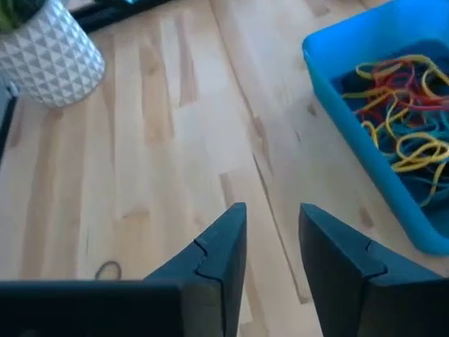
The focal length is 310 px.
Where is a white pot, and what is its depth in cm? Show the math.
Location: (46, 57)
Edges: (12, 82), (80, 29)
Apparent size = √((80 - 12)² + (82 - 29)²) = 86 px
Actual size ≈ 12.2 cm
Depth = focal length · actual size / apparent size = 310 · 12.2 / 86 = 44.0 cm
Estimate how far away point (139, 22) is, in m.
0.56
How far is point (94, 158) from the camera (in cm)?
40.9
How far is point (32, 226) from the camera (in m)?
0.38
